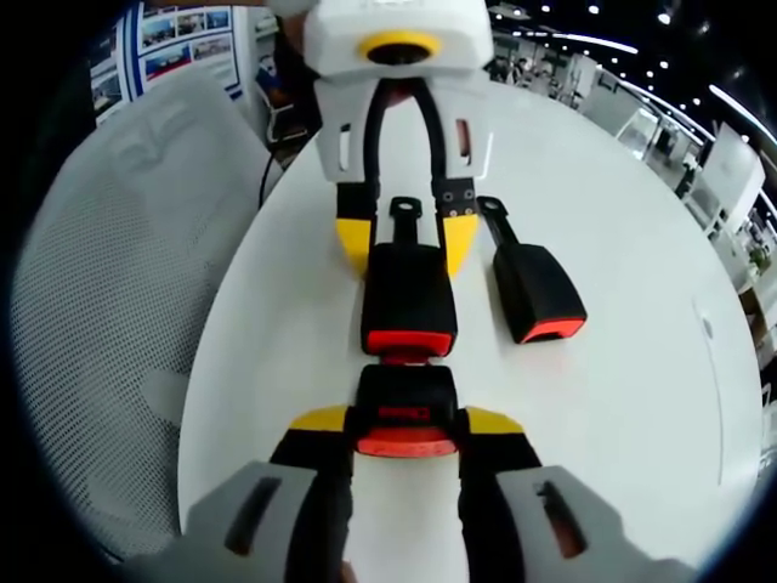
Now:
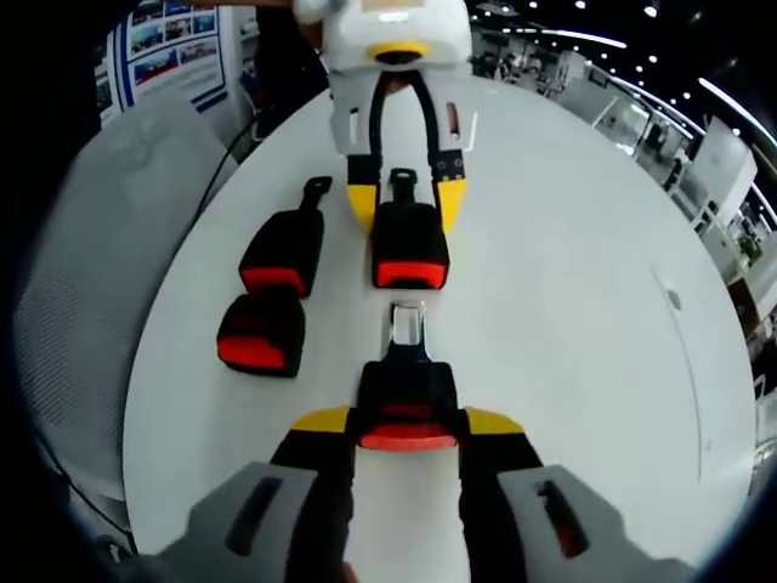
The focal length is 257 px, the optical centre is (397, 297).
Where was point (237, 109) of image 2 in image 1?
[253, 109]
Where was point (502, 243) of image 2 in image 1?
[594, 286]
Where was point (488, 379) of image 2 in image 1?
[600, 426]
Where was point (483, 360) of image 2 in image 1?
[596, 409]
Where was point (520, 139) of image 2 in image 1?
[570, 159]
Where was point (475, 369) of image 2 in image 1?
[592, 419]
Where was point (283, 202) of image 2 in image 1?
hidden
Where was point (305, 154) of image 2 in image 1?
hidden
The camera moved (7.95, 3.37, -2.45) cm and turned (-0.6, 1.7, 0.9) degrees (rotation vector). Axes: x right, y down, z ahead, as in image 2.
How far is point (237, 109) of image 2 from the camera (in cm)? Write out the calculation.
Same point in image 1: (253, 109)
Lens distortion: too large to triangulate
Depth by eye ≈ 122.9 cm
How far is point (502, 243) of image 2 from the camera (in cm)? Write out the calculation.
Same point in image 1: (594, 286)
Lens distortion: too large to triangulate
Depth by eye ≈ 21.3 cm
